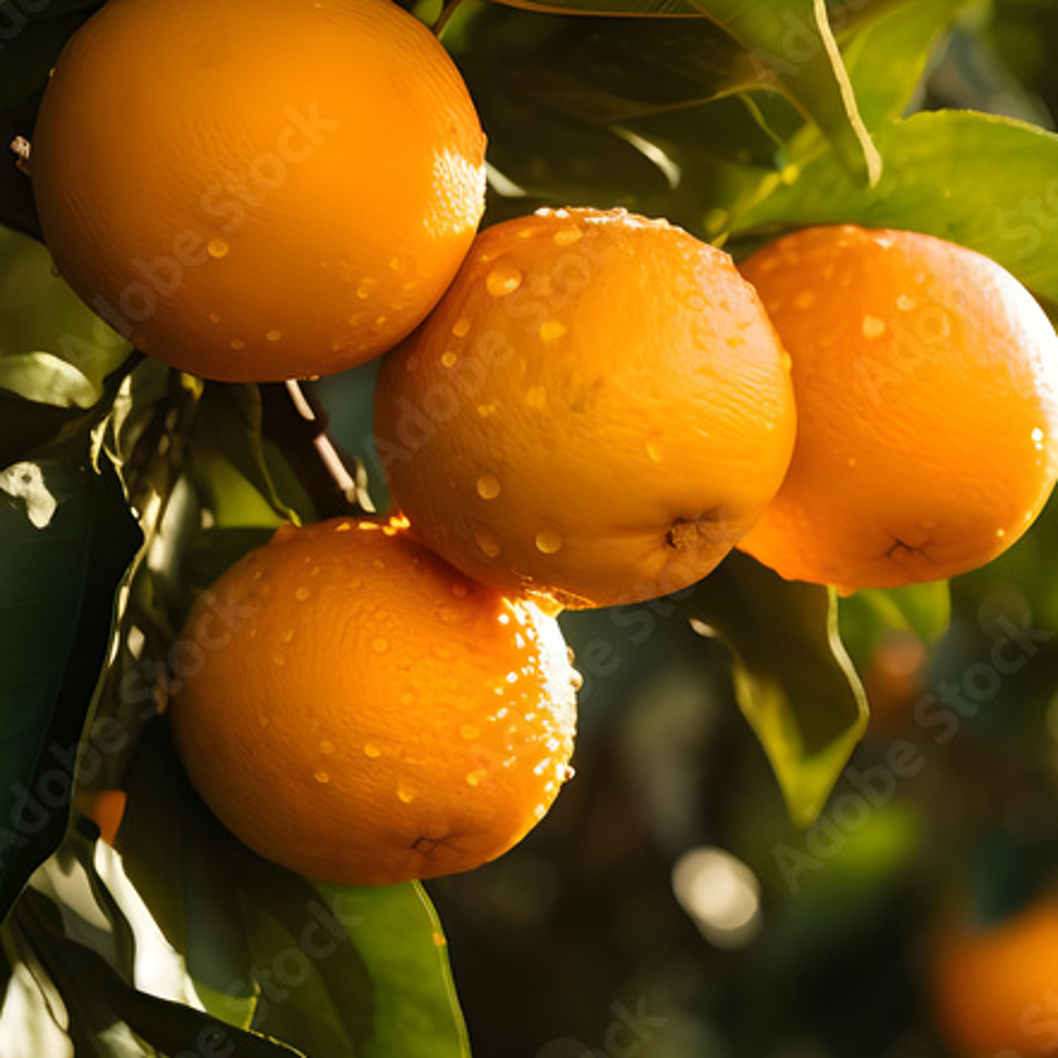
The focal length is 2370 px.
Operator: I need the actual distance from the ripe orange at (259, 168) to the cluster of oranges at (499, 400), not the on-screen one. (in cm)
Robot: 5.3
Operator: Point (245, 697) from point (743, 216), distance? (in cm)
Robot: 14.1
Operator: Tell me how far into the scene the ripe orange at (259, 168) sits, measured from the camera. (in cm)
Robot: 36.4
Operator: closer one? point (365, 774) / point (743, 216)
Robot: point (365, 774)
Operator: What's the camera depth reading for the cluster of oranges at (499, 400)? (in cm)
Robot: 38.2
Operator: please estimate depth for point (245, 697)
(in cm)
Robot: 40.0
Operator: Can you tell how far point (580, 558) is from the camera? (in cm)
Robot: 38.7
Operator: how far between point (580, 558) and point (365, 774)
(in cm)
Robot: 5.4
